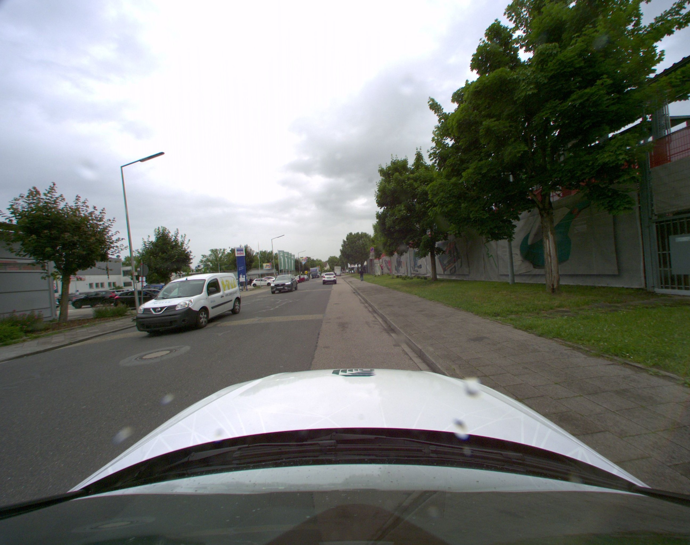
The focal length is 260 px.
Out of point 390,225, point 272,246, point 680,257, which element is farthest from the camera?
point 272,246

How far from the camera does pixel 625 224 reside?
307 inches

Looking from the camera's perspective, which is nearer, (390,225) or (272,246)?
(390,225)

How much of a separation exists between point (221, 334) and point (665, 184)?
12.4 m

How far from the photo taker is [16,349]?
8258mm

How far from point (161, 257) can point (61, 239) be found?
9674mm

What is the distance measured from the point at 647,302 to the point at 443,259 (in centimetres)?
1485

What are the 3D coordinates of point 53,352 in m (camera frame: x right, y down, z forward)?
(-8.23, 2.23, 7.18)

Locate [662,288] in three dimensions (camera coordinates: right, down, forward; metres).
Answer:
(8.54, 0.46, 7.04)

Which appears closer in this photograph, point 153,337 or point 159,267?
point 153,337

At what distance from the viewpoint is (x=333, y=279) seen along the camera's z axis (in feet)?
108

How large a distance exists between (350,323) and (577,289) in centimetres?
729

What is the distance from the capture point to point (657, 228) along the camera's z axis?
23.2 ft

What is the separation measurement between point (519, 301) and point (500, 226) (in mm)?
2890

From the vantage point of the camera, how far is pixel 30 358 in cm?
689

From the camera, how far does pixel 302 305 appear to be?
1220cm

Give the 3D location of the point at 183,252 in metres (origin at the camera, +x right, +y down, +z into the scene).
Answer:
(-14.43, -1.58, 22.41)

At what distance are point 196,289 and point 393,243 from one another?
12370mm

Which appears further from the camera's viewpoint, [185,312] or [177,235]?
[177,235]

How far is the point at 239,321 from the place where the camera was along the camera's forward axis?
8776mm

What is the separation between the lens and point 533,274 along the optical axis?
11.7 meters

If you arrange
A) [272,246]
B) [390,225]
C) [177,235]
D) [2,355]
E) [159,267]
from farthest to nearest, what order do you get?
[272,246] → [177,235] → [159,267] → [390,225] → [2,355]

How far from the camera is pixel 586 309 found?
5.92 metres
